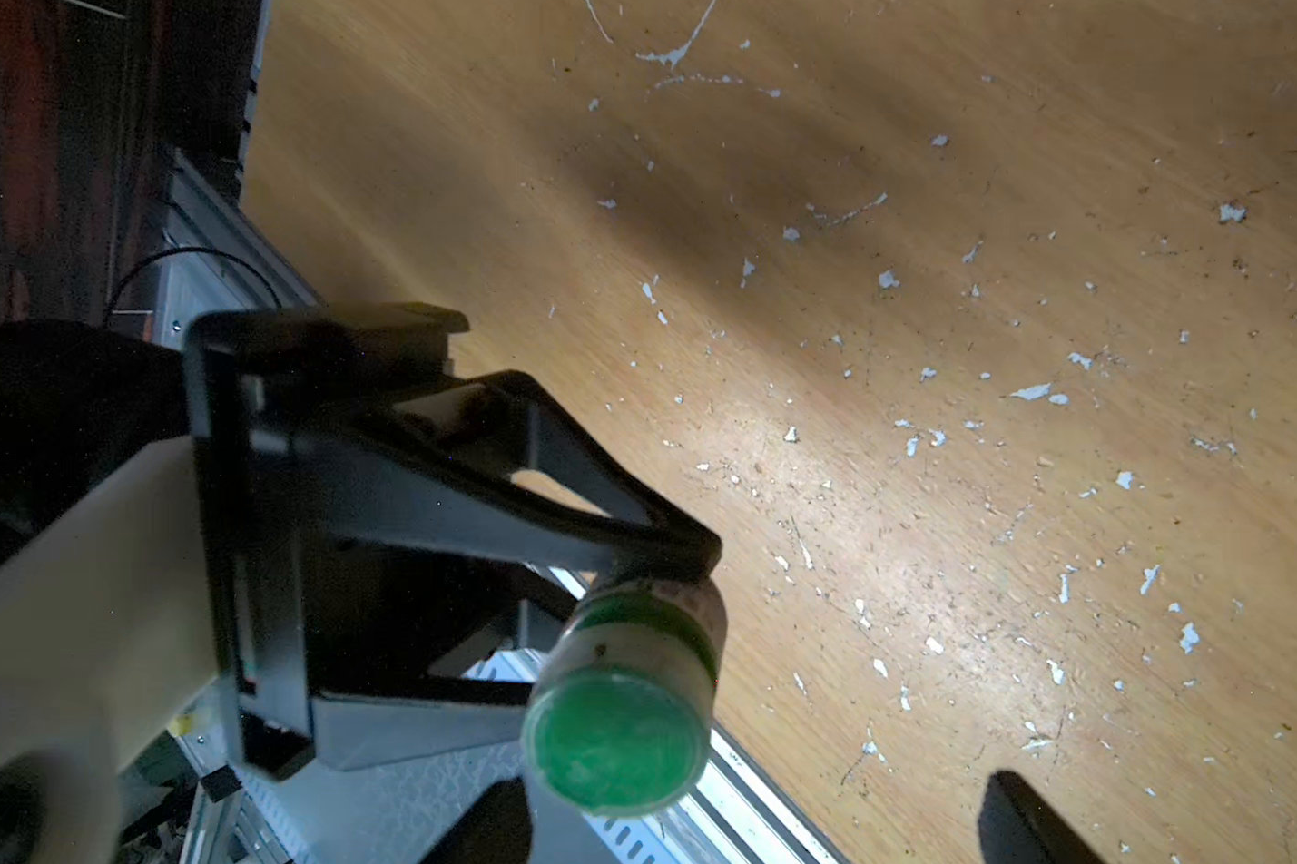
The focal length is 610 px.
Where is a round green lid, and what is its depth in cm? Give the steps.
Position in the image: (615, 745)
Opposite edges: (542, 695), (686, 791)
Span in the image = sqrt((686 - 542)**2 + (791 - 695)**2) = 173 px
Actual span ~ 2.9 cm
Distance from the camera = focal length * actual span / span in the image = 610 * 2.9 / 173 = 10.2 cm
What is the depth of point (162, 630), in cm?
11.9
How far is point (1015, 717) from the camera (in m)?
0.27
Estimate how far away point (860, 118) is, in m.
0.25
